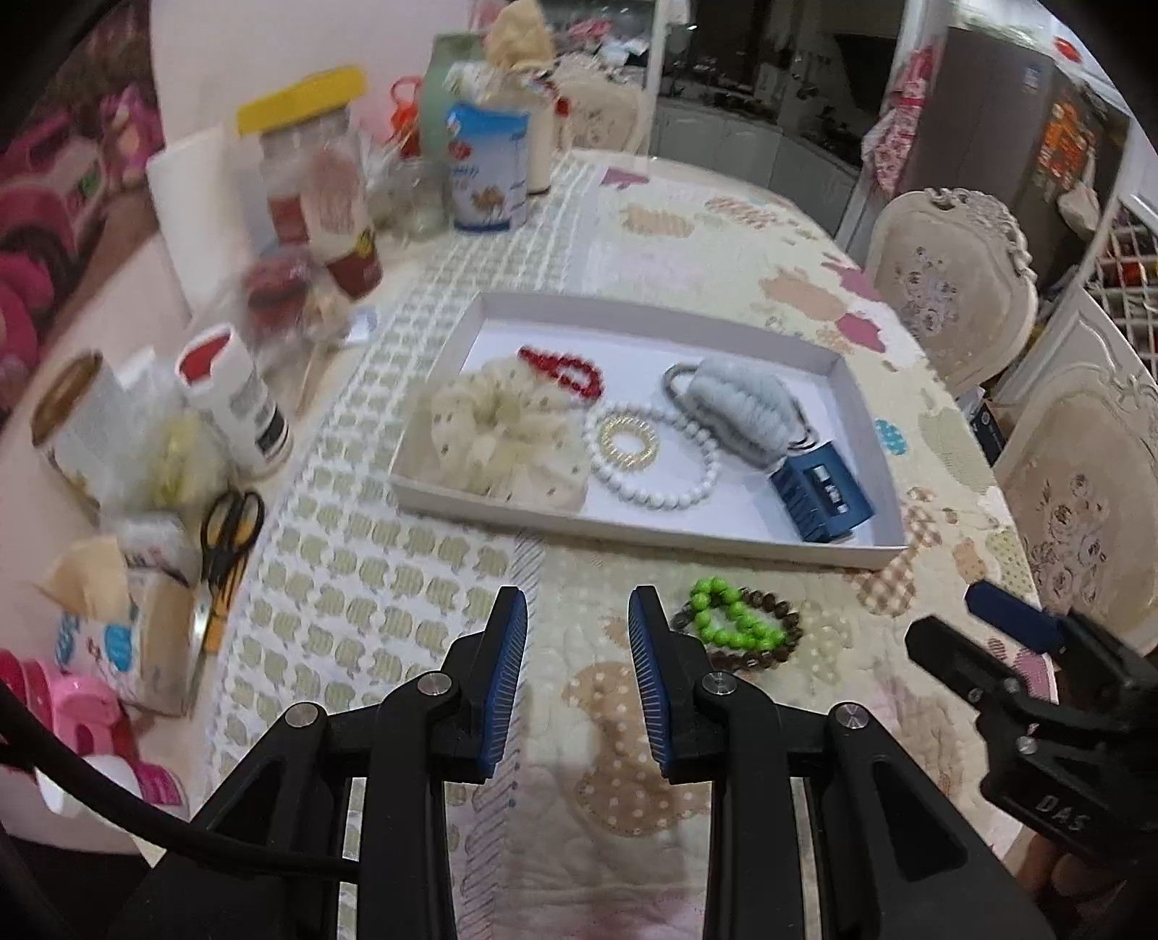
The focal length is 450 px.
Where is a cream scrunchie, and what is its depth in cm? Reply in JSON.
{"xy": [504, 435], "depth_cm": 26.6}
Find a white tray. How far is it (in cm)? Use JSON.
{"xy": [633, 340], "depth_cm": 37.2}
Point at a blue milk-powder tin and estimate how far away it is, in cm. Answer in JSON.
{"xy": [488, 142], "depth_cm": 38.7}
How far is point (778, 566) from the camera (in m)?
0.26
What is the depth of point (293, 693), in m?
0.19
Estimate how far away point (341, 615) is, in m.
0.22
